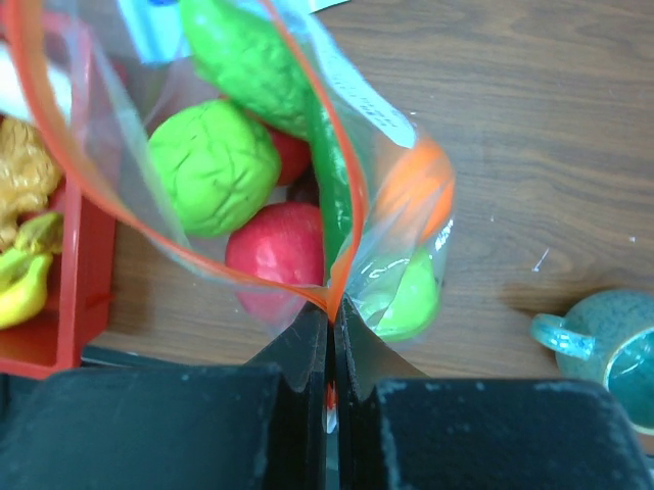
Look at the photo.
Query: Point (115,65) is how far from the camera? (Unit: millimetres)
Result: 343 mm
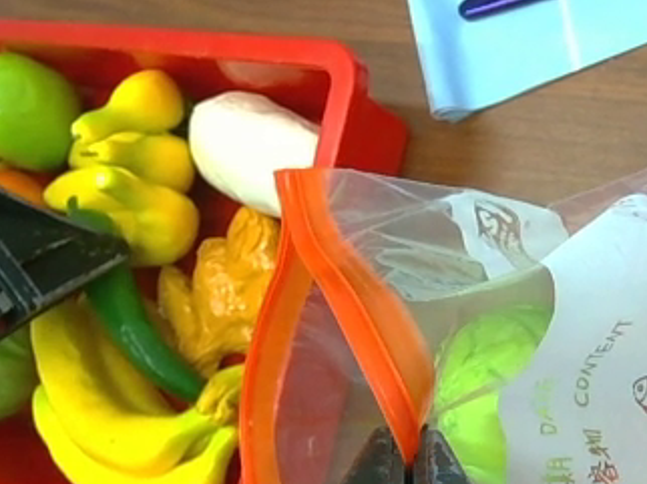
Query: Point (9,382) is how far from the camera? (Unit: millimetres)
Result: 551 mm
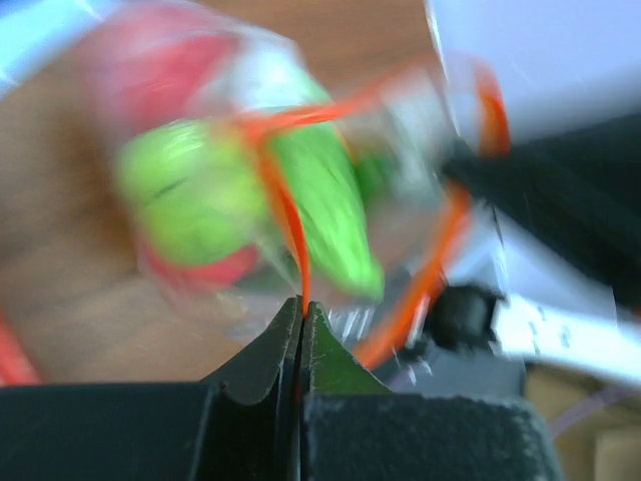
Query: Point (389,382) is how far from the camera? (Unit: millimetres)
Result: 552 mm
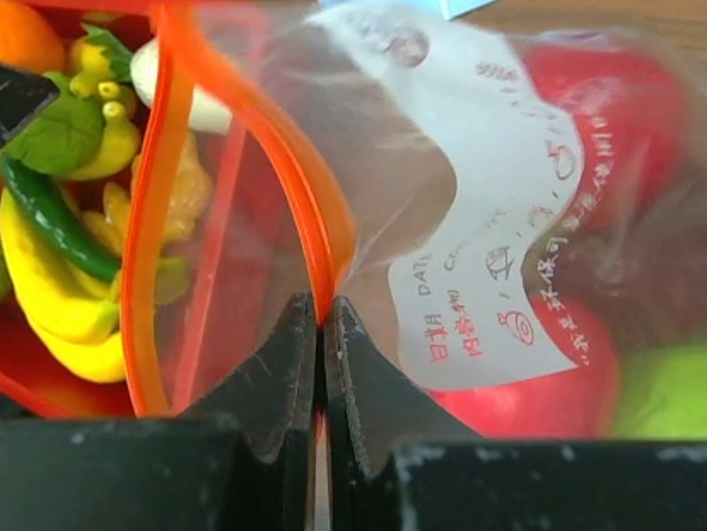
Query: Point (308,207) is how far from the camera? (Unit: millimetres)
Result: 128 mm
